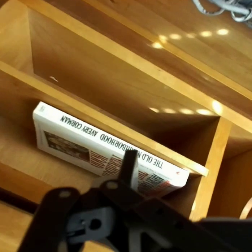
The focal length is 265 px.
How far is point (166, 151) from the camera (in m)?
0.29
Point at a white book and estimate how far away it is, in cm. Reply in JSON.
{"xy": [69, 124], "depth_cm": 27.6}
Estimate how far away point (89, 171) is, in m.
0.39
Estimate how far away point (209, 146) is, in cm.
31.8
